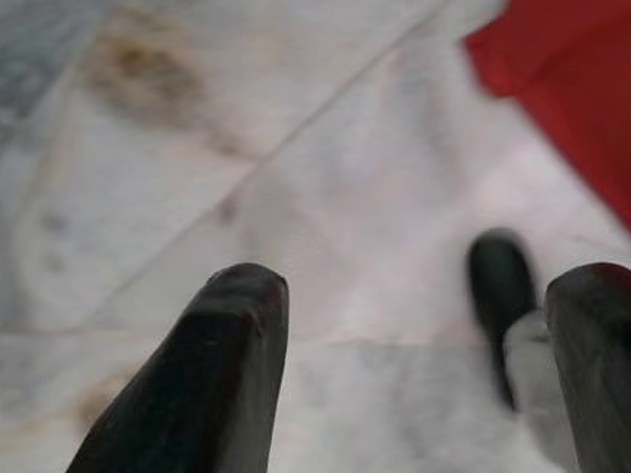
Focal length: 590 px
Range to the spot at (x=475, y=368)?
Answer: Around 0.614 m
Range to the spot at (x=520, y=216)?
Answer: Around 0.604 m
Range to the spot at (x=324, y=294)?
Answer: Around 0.654 m
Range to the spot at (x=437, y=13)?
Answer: Around 0.624 m
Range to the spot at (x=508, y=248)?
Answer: Around 0.588 m
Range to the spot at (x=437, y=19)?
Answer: Around 0.624 m
